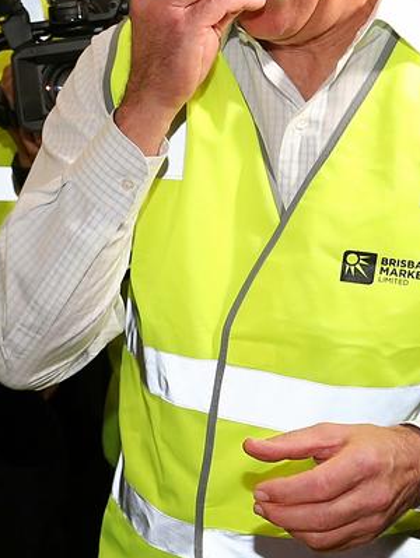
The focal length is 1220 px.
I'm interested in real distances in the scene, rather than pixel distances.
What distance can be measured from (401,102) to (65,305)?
0.41m

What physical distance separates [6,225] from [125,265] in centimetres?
14

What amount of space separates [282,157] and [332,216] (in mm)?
109

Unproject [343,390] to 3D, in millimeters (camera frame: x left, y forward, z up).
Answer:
(-138, 1258, -115)

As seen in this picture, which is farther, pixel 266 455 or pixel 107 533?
pixel 107 533

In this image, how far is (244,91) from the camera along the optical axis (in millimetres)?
1378

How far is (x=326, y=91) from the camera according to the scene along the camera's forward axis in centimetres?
134

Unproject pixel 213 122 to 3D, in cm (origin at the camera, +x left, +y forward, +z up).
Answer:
(0, 135, 17)

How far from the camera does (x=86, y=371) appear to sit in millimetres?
2830

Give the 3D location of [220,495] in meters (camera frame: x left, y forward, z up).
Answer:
(-0.01, 1.28, -0.23)

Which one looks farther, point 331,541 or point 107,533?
point 107,533

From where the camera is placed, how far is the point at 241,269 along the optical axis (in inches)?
50.7

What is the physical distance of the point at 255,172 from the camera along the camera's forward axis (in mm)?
1306

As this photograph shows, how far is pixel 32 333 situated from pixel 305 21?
448mm

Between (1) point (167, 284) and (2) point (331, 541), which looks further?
(1) point (167, 284)

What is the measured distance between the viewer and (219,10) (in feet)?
4.01

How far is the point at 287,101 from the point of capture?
1372 millimetres

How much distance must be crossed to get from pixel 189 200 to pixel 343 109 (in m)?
0.20

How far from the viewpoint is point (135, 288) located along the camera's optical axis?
52.4 inches

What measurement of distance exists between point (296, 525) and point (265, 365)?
0.91 feet

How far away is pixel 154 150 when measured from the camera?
1.26 meters
